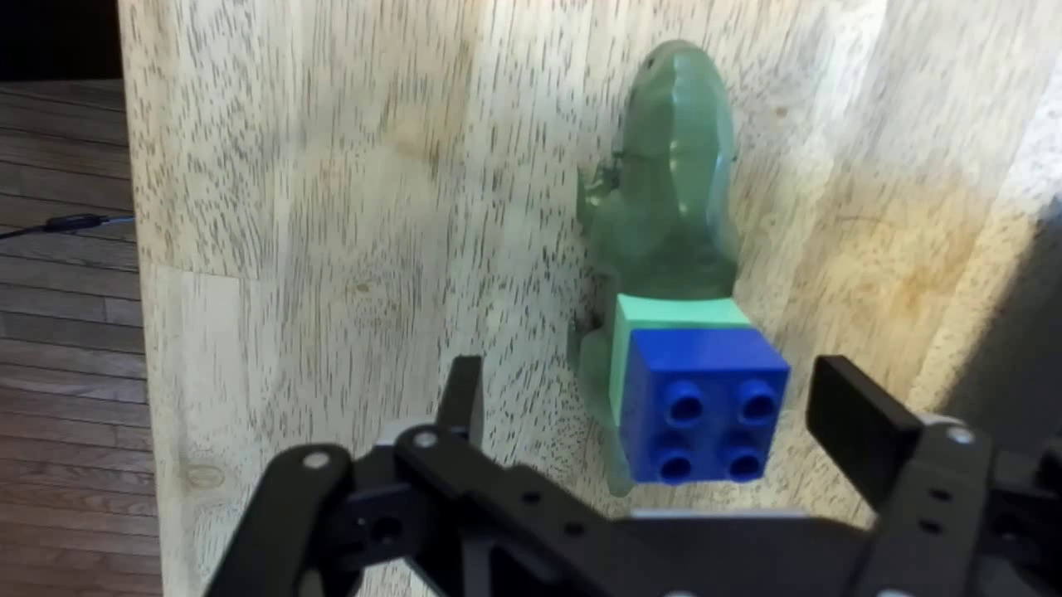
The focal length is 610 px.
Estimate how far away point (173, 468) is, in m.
0.24
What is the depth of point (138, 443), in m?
1.29
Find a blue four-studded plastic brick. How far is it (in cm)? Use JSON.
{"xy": [706, 374], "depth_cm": 13.2}
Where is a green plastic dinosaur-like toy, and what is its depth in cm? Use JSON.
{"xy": [654, 210], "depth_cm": 16.4}
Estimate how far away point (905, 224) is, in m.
0.22
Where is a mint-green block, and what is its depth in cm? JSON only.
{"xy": [643, 313], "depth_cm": 15.7}
